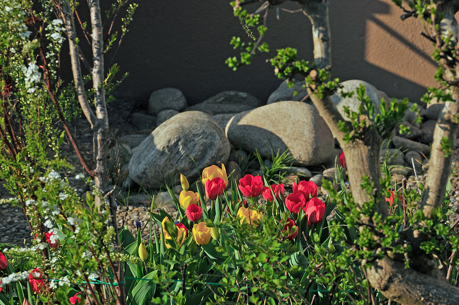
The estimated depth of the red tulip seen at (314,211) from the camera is 118.8 cm.
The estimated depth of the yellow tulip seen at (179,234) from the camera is 112.3 cm.
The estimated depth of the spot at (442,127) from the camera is 88.4 cm.
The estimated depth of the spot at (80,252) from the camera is 89.6 cm.
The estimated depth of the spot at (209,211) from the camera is 132.9 cm.
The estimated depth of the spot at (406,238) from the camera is 93.6 cm.
